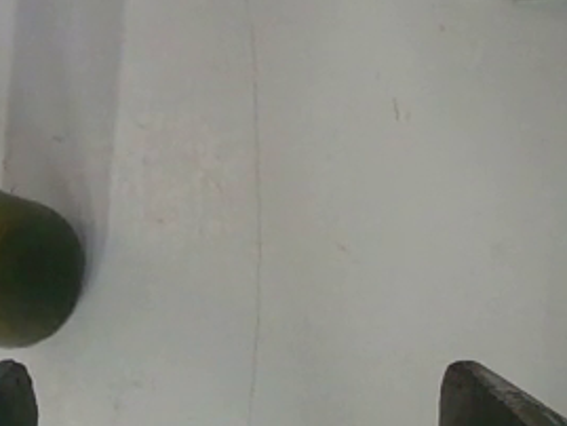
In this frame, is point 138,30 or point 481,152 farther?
point 138,30

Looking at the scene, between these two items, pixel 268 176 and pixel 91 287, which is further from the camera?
pixel 91 287

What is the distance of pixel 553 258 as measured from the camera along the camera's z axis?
0.346m

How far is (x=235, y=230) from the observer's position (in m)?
0.413

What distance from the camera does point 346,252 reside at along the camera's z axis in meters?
0.386

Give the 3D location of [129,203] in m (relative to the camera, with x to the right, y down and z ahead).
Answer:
(-0.076, -0.004, 0.445)

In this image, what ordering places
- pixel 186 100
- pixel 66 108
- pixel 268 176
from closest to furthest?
pixel 268 176
pixel 186 100
pixel 66 108

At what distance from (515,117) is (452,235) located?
2.06 inches

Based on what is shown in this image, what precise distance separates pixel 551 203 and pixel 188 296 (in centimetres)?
16.6

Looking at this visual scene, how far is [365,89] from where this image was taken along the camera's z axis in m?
0.398

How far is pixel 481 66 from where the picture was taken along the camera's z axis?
37.5 cm

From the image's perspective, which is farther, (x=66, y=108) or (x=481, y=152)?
(x=66, y=108)

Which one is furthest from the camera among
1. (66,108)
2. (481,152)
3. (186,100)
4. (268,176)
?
(66,108)

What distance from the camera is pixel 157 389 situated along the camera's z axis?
1.362ft

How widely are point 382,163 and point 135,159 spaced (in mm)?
130

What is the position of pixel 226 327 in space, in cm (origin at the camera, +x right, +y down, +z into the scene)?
(-2.6, 5.2, 40.5)

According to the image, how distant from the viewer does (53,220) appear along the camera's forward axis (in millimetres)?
434

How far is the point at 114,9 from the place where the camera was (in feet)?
1.556

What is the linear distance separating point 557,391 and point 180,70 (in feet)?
0.758

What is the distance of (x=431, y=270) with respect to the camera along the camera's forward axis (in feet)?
1.205

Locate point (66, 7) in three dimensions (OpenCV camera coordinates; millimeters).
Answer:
(-118, -110, 491)

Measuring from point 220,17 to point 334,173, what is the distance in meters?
0.103
